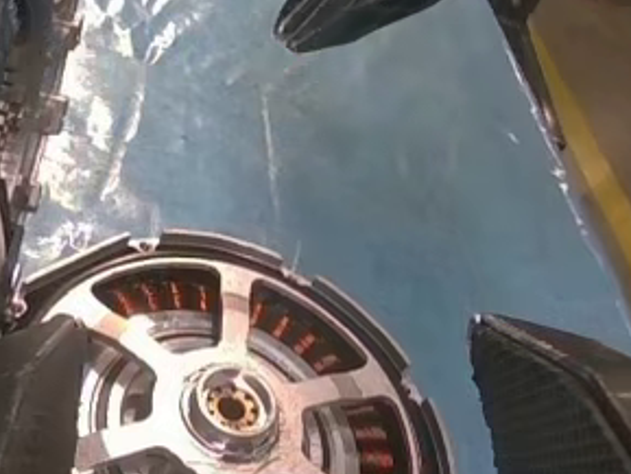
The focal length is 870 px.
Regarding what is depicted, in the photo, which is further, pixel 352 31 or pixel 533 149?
pixel 533 149

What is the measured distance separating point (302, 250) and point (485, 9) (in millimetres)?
214

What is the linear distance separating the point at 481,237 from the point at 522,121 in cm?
8.5

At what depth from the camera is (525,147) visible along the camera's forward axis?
0.338 m

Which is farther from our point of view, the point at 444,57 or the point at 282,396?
the point at 444,57

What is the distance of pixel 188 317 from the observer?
0.179m

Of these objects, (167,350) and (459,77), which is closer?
(167,350)

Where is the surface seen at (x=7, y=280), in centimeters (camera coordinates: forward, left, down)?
(14.9, 5.5, 0.8)

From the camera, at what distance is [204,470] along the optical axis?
154mm

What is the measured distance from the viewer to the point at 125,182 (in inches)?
9.41

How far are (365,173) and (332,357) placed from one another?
10.7cm

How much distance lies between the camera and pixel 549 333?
9.9 centimetres

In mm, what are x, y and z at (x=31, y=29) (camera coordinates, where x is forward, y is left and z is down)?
(132, 45, -33)

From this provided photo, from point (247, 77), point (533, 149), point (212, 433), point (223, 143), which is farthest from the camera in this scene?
point (533, 149)

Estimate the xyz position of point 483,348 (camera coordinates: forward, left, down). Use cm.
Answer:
(10.8, -2.0, 1.4)

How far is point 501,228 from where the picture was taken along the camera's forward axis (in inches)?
11.63

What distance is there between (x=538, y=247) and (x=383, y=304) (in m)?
0.075

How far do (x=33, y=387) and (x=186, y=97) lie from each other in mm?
209

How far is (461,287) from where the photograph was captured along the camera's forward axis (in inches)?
10.43

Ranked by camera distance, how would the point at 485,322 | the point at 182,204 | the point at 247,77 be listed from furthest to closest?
the point at 247,77 → the point at 182,204 → the point at 485,322

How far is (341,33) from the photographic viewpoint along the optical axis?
0.800ft

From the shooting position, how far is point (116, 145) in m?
0.249

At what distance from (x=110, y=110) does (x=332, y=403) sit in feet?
0.417
